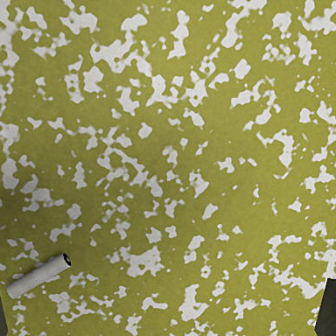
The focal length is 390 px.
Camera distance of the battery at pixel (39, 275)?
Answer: Around 0.253 metres.
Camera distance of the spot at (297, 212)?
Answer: Around 0.292 metres.
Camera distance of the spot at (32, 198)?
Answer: Around 0.247 metres.
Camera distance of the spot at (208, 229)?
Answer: Around 0.280 metres.
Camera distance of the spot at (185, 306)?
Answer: Around 0.296 metres.
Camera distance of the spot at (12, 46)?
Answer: Around 0.219 metres.
